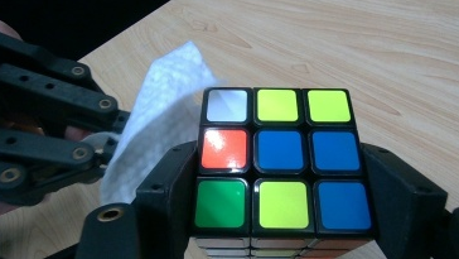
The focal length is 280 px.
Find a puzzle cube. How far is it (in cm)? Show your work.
Position in the image: (279, 161)
Endpoints: (199, 174), (365, 174)
Size in the image = 365 - 199 = 166 px
Physical size ~ 4.7 cm
Depth = focal length * physical size / size in the image = 280 * 4.7 / 166 = 7.9 cm
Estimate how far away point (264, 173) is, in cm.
7.8
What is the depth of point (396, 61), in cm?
24.0
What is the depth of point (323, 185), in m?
0.077
